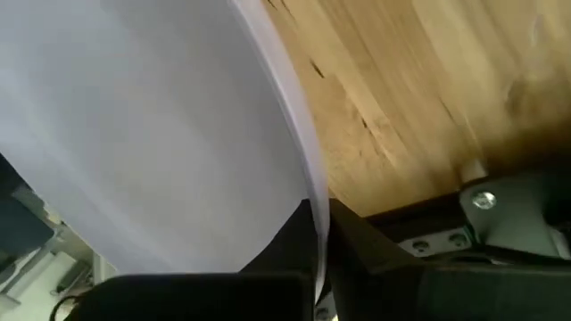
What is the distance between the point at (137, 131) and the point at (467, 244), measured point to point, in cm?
19.6 cm
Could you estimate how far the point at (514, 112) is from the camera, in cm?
13.4 cm
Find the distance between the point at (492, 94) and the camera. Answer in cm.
13.2 cm
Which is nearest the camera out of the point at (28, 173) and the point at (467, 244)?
the point at (467, 244)
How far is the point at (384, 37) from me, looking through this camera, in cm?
13.0 cm
